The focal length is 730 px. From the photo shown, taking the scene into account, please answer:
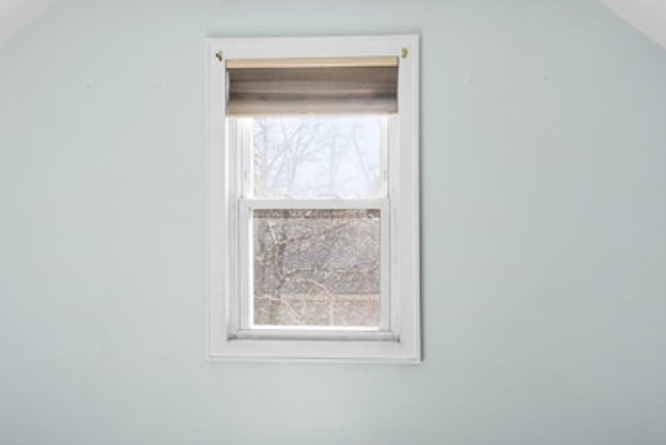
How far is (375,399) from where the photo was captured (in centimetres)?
340

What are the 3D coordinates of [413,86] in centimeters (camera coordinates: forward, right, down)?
(334, 37, -63)

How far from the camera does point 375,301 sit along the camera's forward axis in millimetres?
3497

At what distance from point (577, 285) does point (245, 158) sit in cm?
168

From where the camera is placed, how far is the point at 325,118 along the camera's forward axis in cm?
350

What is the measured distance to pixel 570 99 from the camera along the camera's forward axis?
10.8 feet

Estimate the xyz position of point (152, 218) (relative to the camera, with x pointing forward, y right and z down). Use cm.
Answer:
(351, -85, -2)

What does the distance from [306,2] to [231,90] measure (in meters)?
0.54

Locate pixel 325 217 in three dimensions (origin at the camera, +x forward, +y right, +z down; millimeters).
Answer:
(3506, -31, -26)

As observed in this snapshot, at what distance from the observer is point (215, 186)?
345 cm

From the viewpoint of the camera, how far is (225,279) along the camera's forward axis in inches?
136

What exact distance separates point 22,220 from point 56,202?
186mm

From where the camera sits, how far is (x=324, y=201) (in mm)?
3481

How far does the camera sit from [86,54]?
355 cm

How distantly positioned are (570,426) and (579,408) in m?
0.09

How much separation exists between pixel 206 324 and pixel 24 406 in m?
0.97

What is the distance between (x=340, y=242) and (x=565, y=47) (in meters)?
1.39

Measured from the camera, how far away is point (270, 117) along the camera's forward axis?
347cm
